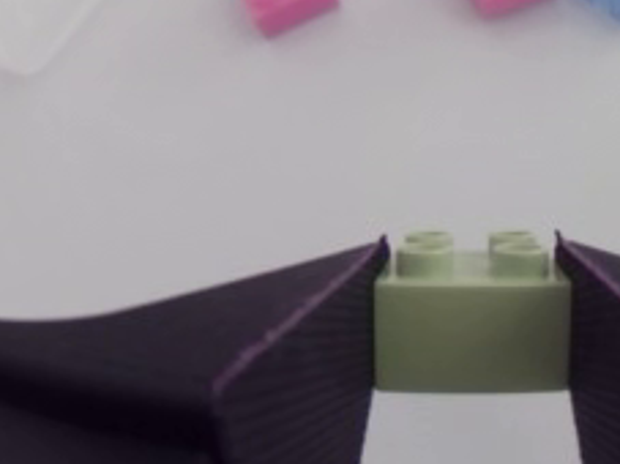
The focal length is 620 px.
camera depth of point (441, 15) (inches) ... 8.4
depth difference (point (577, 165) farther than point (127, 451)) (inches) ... 5.8
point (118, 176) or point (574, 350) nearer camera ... point (574, 350)
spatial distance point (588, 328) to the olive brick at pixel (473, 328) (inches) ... 0.8
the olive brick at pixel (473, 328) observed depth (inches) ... 3.9
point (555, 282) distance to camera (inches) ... 3.7
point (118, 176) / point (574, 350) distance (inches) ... 7.6
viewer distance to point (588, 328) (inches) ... 3.2
